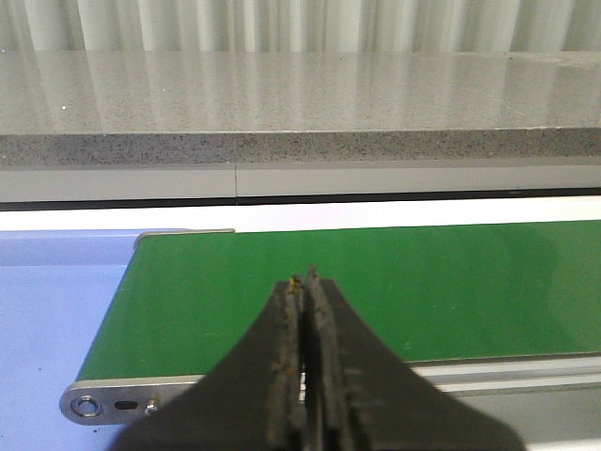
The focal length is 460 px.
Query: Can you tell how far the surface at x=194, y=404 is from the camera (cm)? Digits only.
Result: 6.4
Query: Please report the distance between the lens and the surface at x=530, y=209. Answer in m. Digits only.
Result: 0.550
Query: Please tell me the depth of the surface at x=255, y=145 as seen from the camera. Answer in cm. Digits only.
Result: 53.5
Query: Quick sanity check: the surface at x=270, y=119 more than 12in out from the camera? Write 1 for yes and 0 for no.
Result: 1
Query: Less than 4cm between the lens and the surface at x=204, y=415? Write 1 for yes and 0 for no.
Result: 0
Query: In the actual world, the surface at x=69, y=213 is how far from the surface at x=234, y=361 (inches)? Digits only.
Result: 21.1
